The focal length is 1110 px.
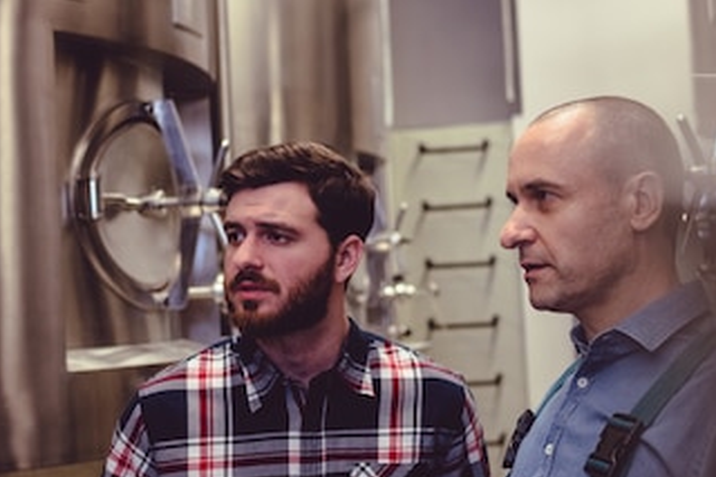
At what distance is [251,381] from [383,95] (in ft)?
8.19

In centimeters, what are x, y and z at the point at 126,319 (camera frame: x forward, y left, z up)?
(211, 42, -15)

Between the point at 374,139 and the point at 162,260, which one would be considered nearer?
the point at 162,260

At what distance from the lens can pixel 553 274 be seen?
3.76 feet

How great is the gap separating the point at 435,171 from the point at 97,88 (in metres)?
2.70

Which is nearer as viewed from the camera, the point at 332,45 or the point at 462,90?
the point at 332,45

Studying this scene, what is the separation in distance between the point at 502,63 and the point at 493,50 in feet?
0.24

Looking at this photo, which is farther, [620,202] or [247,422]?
[247,422]

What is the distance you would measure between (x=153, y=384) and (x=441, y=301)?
311 cm

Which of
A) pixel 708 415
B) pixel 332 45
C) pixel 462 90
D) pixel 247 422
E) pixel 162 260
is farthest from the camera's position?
pixel 462 90

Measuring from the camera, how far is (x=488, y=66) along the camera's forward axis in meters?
4.89

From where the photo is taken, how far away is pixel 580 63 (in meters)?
1.97

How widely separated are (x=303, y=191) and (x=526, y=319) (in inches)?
89.8

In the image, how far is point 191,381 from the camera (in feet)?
4.82

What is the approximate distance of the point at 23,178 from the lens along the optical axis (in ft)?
6.05

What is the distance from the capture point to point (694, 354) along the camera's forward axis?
102 cm

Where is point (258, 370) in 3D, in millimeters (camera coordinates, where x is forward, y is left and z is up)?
(1486, 130, -175)

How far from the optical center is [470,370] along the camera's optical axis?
3999 millimetres

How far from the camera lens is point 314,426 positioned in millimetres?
1461

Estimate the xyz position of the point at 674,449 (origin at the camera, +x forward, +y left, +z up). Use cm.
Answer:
(97, -29, -19)

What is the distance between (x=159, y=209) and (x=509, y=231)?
1177 millimetres

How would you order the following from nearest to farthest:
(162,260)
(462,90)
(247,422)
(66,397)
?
1. (247,422)
2. (66,397)
3. (162,260)
4. (462,90)

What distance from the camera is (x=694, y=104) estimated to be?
4.36 feet
